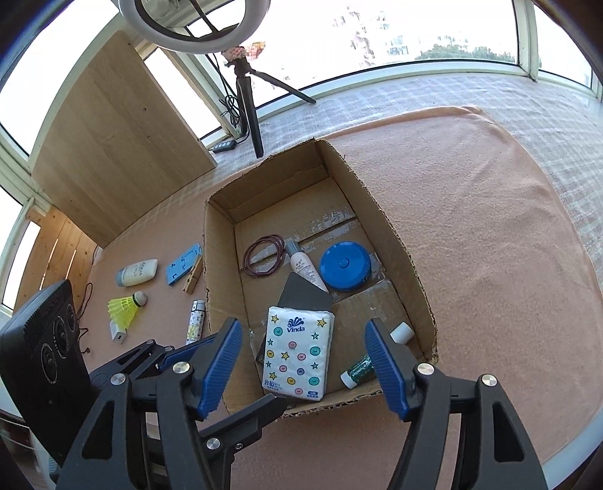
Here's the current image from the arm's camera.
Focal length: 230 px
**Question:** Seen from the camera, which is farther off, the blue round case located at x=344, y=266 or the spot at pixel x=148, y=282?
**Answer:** The spot at pixel x=148, y=282 is the more distant one.

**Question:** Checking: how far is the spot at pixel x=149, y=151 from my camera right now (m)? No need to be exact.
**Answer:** Approximately 0.38 m.

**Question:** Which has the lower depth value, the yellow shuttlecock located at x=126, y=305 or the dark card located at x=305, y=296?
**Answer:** The dark card sits closer.

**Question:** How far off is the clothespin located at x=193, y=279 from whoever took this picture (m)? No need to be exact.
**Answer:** 0.30 m, roughly.

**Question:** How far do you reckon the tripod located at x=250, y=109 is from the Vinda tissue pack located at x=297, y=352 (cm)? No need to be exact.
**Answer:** roughly 38 cm

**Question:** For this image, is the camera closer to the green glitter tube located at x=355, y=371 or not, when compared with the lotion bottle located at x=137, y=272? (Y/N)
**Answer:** Y

